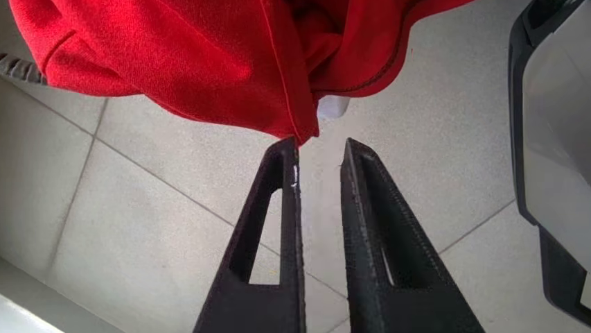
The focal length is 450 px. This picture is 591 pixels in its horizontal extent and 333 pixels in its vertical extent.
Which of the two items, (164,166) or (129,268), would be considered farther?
(129,268)

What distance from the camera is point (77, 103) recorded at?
2.434 feet

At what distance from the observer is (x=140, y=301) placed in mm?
1083

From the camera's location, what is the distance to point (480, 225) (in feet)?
2.282

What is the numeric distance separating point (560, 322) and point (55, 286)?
1142 mm

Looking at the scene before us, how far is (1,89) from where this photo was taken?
0.759 metres

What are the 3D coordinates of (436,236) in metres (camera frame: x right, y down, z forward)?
(0.223, 0.111, 0.723)

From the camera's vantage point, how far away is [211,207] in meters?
0.813

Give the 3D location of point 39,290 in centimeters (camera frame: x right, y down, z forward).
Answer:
(-66.8, 32.2, 113.5)

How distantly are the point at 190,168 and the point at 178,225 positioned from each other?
6.27 inches

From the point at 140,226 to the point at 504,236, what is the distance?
26.18 inches

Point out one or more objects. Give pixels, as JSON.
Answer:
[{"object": "garment", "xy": [195, 5]}]

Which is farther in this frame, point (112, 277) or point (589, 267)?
point (112, 277)

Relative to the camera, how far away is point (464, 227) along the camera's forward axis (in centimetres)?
70.2

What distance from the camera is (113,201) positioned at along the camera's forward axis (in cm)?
86.8

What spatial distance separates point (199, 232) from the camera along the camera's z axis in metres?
0.867

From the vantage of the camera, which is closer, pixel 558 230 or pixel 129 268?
pixel 558 230

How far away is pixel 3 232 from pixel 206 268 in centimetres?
51.7
